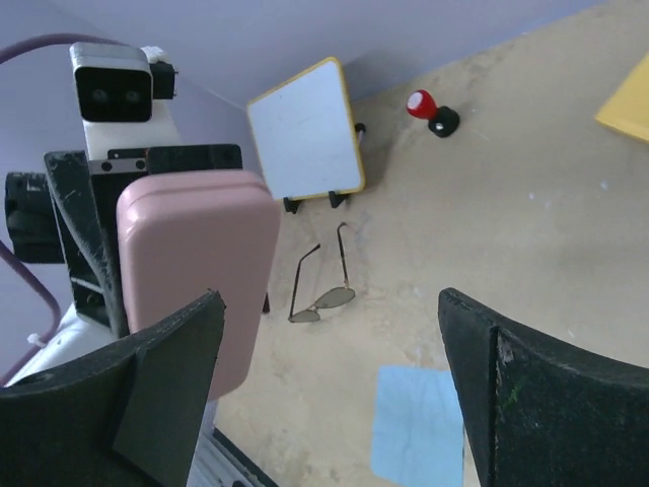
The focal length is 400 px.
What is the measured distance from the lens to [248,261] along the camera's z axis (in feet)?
0.65

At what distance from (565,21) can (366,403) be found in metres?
0.55

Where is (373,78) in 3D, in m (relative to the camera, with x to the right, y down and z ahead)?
(0.075, -0.302, 0.705)

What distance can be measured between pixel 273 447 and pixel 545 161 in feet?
1.98

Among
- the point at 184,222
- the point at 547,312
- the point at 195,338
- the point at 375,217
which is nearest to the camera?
the point at 195,338

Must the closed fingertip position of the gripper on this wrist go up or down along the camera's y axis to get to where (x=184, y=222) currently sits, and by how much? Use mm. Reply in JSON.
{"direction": "up", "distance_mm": 27}

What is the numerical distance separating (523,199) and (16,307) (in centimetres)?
79.5

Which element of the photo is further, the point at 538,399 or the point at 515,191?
the point at 515,191

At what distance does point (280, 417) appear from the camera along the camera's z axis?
2.250ft

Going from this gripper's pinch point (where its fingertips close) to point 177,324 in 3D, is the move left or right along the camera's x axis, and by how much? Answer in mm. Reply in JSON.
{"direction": "left", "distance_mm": 40}

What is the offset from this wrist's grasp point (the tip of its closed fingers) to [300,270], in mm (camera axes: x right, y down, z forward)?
(-57, 25, 610)

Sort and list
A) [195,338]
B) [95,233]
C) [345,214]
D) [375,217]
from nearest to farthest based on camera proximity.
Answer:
1. [195,338]
2. [95,233]
3. [375,217]
4. [345,214]

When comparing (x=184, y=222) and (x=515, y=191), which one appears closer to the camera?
(x=184, y=222)

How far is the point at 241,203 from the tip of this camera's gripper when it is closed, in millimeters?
60

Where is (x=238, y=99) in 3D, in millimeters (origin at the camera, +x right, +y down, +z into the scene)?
(-208, -335, 891)

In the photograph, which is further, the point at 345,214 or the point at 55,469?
the point at 345,214

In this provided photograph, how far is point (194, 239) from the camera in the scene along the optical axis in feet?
0.57

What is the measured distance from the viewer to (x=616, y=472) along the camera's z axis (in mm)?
60

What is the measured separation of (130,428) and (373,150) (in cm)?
65.2

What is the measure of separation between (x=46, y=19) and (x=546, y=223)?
0.85 metres

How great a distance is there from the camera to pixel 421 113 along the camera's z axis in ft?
1.75

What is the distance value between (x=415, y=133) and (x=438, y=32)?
0.14 m

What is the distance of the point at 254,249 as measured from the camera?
0.642ft

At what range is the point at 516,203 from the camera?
46.1 centimetres

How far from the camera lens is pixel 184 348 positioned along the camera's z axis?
111mm

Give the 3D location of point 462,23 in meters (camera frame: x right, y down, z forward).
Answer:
(0.179, -0.306, 0.536)

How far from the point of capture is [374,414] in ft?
1.75
